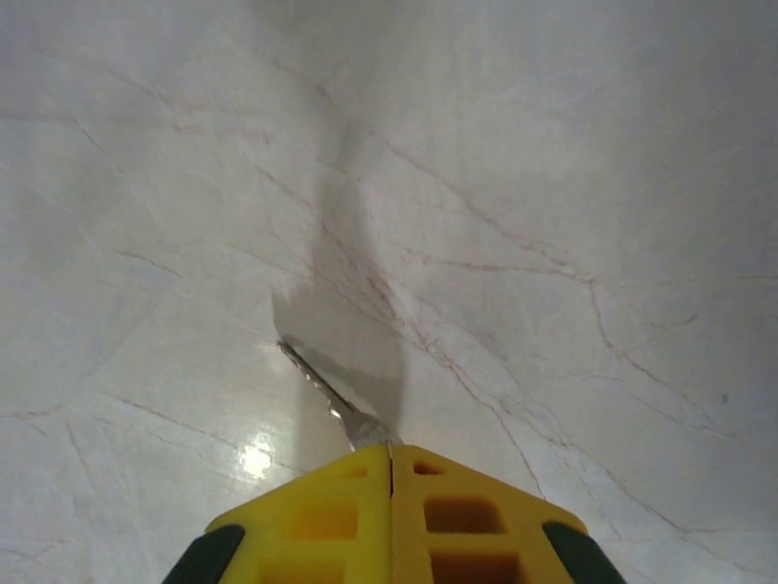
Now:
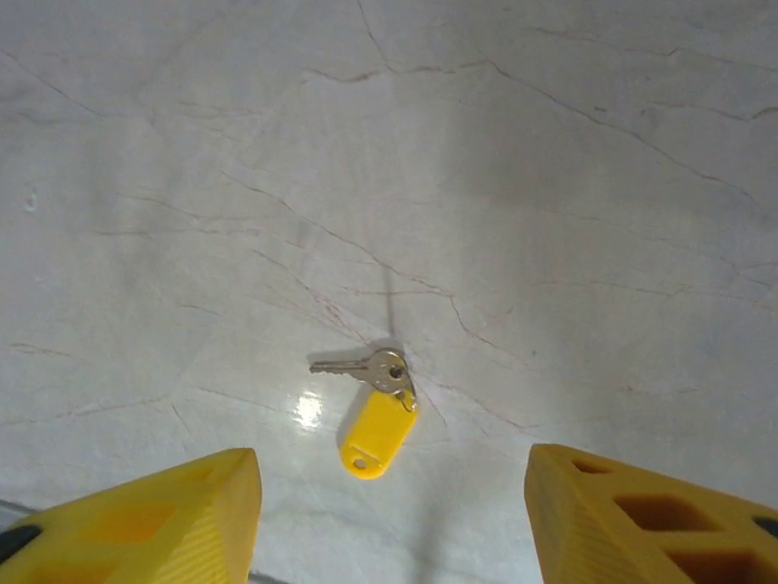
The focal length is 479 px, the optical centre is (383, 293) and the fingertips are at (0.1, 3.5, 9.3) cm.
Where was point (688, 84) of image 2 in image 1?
out of view
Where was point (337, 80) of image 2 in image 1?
out of view
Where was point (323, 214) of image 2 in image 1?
[389, 119]
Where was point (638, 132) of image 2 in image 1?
out of view
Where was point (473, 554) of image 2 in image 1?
out of view
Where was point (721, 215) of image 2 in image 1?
out of view
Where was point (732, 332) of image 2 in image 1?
out of view
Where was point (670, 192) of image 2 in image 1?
out of view
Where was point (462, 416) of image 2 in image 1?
[579, 497]
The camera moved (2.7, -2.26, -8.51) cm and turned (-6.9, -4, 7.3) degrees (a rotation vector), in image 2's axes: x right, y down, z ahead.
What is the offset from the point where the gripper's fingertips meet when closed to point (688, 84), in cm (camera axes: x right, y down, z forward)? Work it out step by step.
Same point in image 1: out of view, so can't triangulate
Depth by eye ≈ 16.0 cm
Right of the camera ≈ 10.3 cm
Down from the camera ≈ -7.1 cm
Offset = (right, down, depth) - fingertips = (10.3, -7.1, 16.0) - (0.1, 3.5, 9.3) = (10.2, -10.6, 6.7) cm
Between the fingers? no
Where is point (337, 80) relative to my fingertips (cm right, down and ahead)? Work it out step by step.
Same point in image 1: out of view, so can't triangulate
Depth by eye ≈ 17.9 cm
Right of the camera = (x - centre x) · depth / focal length = (337 - 383) · 17.9 / 479 = -1.7 cm
Down from the camera = (y - centre y) · depth / focal length = (80 - 293) · 17.9 / 479 = -8.0 cm
Offset = (right, down, depth) - fingertips = (-1.7, -8.0, 17.9) - (0.1, 3.5, 9.3) = (-1.8, -11.5, 8.6) cm
Between the fingers? no
